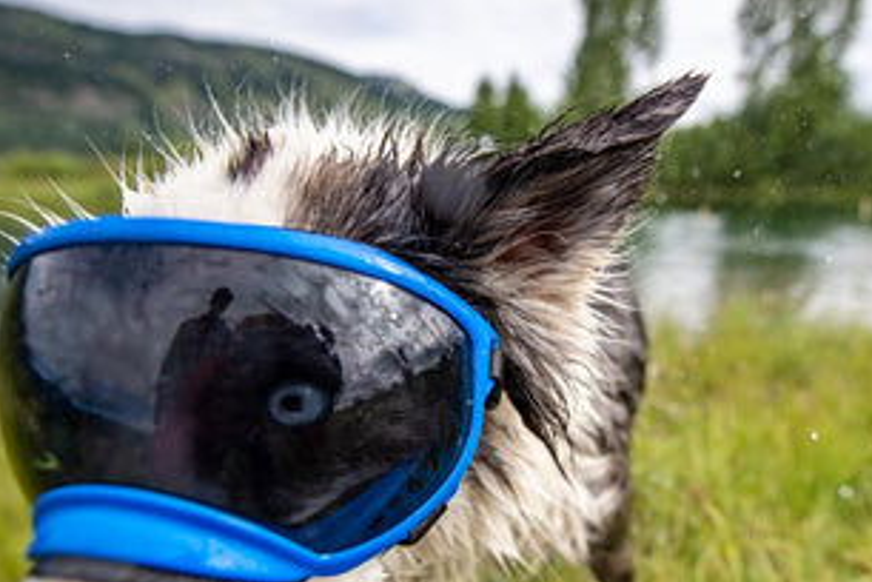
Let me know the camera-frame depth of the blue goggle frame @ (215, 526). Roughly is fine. 7 in
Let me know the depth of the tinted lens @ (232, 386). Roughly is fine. 7 in
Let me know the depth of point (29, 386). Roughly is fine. 8 in
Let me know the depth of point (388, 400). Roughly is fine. 8 in
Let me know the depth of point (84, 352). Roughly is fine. 7 in
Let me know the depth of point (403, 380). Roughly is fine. 8 in
